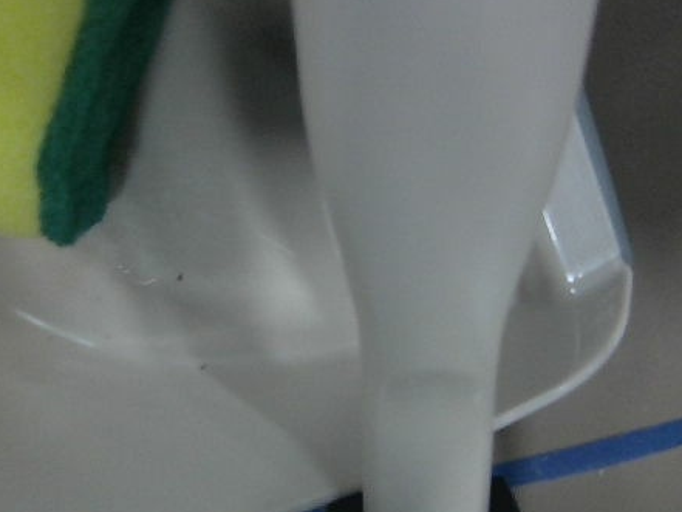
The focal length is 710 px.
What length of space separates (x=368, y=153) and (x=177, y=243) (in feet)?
0.322

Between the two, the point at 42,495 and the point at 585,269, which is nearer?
the point at 42,495

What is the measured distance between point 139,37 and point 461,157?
0.094 meters

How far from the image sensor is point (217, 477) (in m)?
0.138

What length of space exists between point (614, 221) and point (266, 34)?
0.308 feet

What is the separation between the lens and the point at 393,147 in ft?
0.308

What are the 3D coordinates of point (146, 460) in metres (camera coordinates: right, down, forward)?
(-0.036, 0.038, 0.134)

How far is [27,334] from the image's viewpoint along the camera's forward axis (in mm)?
181

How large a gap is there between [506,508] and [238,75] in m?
0.111

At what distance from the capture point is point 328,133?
0.317 feet

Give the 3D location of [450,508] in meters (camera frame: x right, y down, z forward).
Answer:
(0.019, 0.044, 0.124)

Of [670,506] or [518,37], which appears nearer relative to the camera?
[518,37]

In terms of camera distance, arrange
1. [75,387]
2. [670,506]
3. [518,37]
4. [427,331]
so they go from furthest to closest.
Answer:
[670,506] > [75,387] > [427,331] > [518,37]

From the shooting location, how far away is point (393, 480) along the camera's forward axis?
122 mm

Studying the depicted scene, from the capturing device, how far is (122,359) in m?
0.170

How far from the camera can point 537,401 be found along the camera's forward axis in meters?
0.192

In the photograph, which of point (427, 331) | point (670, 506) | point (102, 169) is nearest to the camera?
point (427, 331)

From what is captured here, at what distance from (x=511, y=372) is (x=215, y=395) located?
78 millimetres

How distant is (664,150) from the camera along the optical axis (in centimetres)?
16.5

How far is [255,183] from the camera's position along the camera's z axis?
0.177 m

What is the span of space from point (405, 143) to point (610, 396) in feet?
0.431

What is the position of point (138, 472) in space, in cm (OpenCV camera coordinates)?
(-3.7, 3.9, 13.1)

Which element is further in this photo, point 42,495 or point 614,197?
point 614,197
